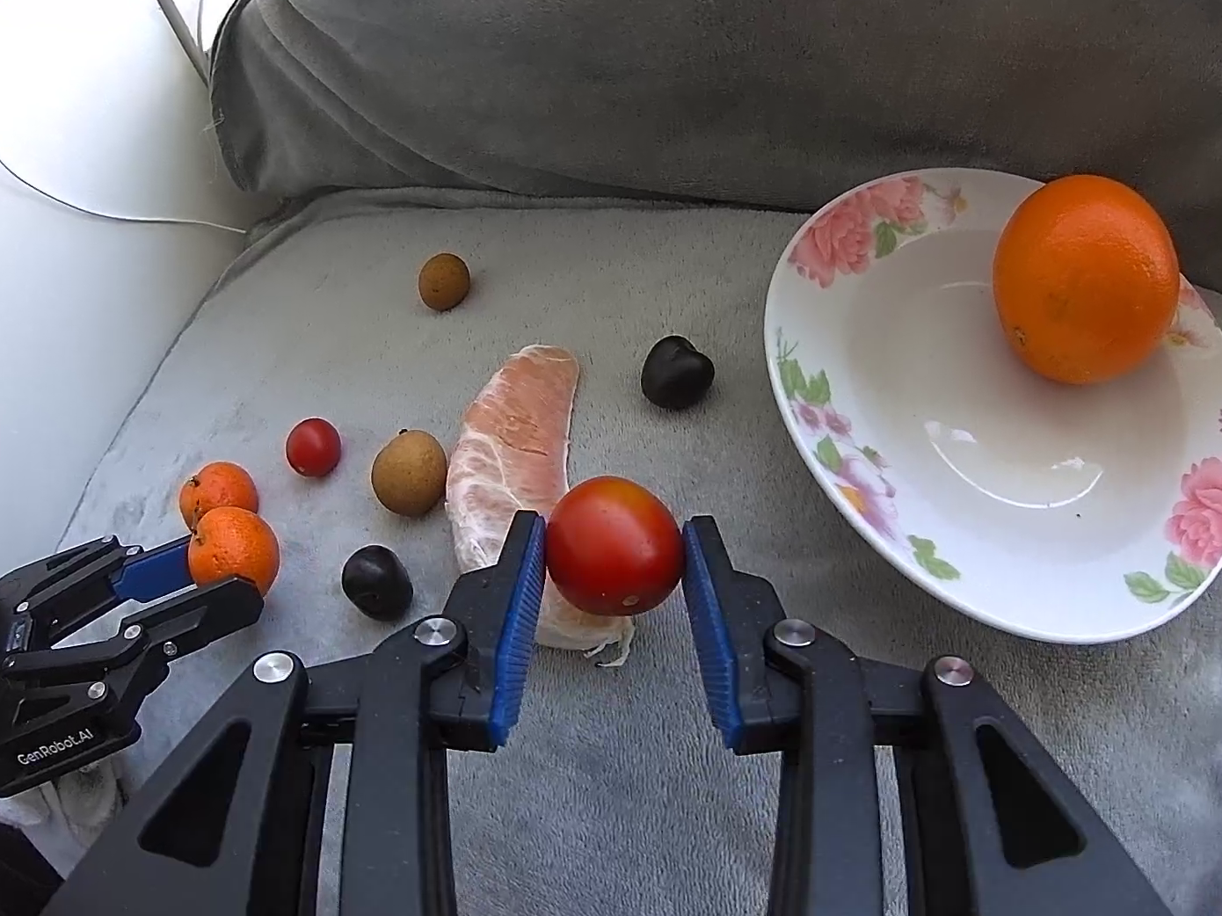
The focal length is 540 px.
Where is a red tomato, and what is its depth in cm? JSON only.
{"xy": [611, 537], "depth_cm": 10.8}
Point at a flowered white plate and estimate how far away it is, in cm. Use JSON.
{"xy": [1065, 513], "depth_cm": 11.0}
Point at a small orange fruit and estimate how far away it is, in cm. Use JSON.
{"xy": [235, 541], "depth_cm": 14.6}
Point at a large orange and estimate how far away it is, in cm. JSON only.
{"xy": [1060, 299], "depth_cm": 11.1}
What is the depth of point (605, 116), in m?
0.221
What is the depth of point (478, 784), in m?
0.118
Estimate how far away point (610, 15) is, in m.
0.170
